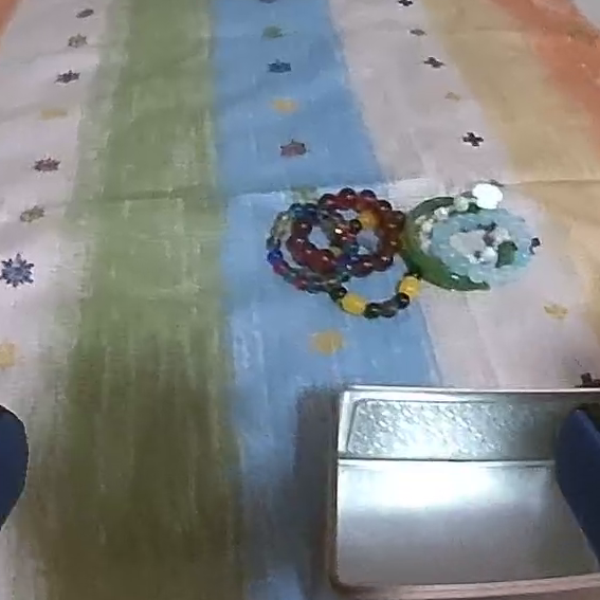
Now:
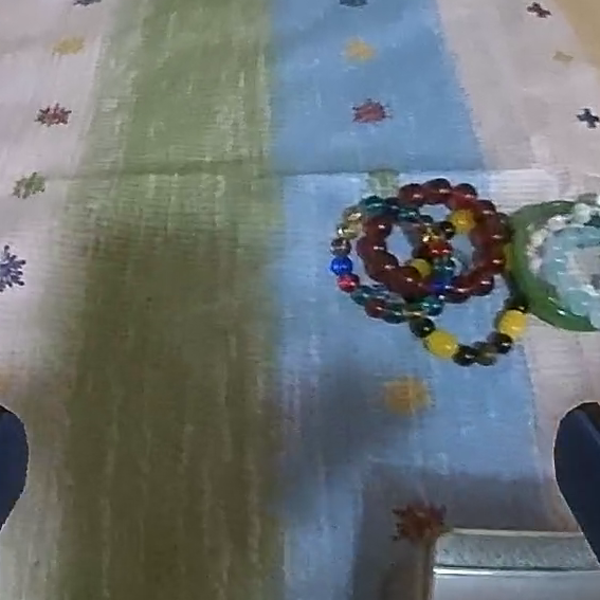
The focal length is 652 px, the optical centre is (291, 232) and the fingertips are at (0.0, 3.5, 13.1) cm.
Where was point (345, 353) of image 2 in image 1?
[279, 315]
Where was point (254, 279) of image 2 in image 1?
[209, 269]
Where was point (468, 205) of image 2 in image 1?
[370, 206]
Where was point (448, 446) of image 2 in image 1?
[361, 373]
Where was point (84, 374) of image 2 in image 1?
[81, 339]
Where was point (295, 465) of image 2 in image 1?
[245, 392]
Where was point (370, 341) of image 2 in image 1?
[299, 305]
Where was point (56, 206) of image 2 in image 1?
[55, 225]
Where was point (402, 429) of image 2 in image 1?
[326, 363]
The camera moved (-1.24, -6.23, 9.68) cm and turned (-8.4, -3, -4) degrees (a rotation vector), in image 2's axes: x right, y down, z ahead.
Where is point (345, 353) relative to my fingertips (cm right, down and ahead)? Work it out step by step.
Same point in image 1: (279, 315)
Lens distortion: small
Corrected for the turn = (279, 315) rotated by (8.4, 3, 4) degrees = (311, 219)
Disparity in y = 219 − 353 = -134 px
Pixels from centre = 219 − 232 = -13 px
Depth = (focal length × move down − pixels from centre × move ahead) / disparity = (652 × (-6.23) − (-13) × 9.68) / (-134) = (-4061.96 − (-125.84)) / (-134) = -3936.12 / (-134) = 29.4 cm
Right of the camera ≈ 2.4 cm
Down from the camera ≈ 5.6 cm
From the fingertips = (right, down, depth) − fingertips = (2.4, 5.6, 29.4) − (0.0, 3.5, 13.1) = (2.4, 2.1, 16.3) cm
Between the fingers? no
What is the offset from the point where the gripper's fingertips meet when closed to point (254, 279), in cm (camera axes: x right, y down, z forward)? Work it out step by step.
Same point in image 1: (209, 269)
Lens distortion: small
Corrected for the turn = (209, 269) rotated by (8.4, 3, 4) degrees = (244, 169)
Disparity in y = 169 − 279 = -110 px
Pixels from centre = 169 − 232 = -63 px
Depth = (focal length × move down − pixels from centre × move ahead) / disparity = (652 × (-6.23) − (-63) × 9.68) / (-110) = (-4061.96 − (-609.84)) / (-110) = -3452.12 / (-110) = 31.4 cm
Right of the camera = (x − centre x) × depth / focal length = (254 − 291) × 31.4 / 652 = -1.8 cm
Down from the camera = (y − centre y) × depth / focal length = (279 − 232) × 31.4 / 652 = 2.3 cm
From the fingertips = (right, down, depth) − fingertips = (-1.8, 2.3, 31.4) − (0.0, 3.5, 13.1) = (-1.8, -1.2, 18.3) cm
Between the fingers? no
